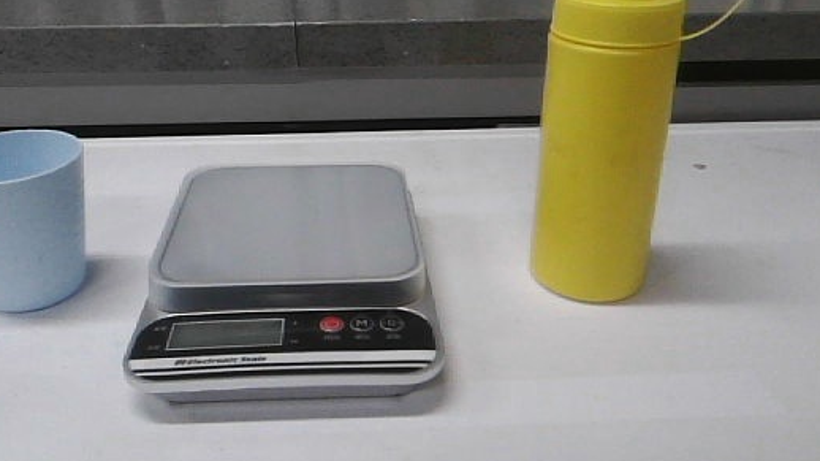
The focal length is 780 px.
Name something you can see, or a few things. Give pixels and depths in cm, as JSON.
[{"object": "yellow squeeze bottle", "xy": [616, 35], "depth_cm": 36.9}, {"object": "silver electronic kitchen scale", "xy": [238, 311], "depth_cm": 38.5}]
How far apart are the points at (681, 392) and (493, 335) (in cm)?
9.2
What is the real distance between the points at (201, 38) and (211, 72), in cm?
3.0
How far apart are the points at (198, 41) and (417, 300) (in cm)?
33.4
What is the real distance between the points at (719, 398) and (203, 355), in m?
0.236
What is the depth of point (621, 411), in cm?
34.9
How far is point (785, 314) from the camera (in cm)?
41.6
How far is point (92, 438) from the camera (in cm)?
33.9
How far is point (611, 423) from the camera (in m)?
0.342
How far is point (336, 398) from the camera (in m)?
0.356
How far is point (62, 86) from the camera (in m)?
0.661
